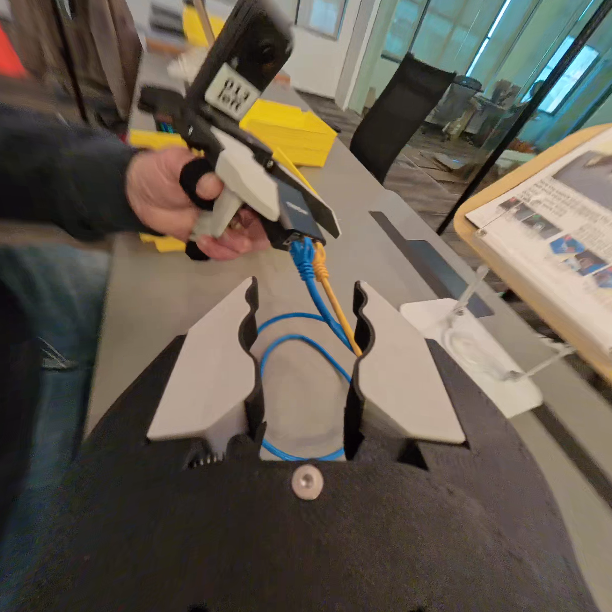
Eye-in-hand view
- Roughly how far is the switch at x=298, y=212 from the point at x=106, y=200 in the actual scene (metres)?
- roughly 0.204m
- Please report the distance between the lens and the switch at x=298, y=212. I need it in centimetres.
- It's roughly 18.4cm from the lens.
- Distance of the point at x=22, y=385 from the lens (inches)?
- Around 10.1in.
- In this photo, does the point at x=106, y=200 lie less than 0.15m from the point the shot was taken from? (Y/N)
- N
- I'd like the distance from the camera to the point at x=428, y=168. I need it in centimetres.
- Looks like 351.7cm.
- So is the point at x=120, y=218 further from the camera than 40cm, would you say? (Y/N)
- N
